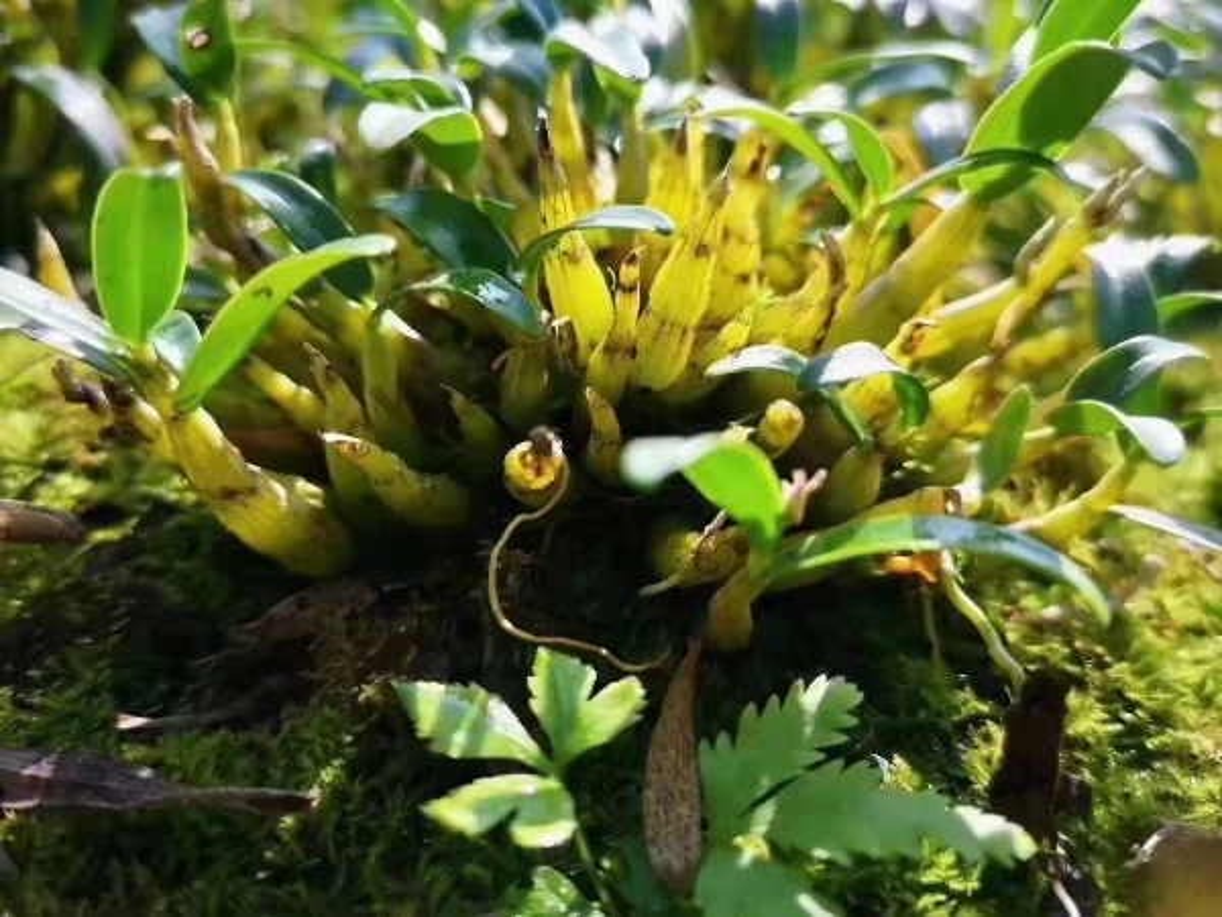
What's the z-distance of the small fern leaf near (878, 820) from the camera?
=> 23.4 cm
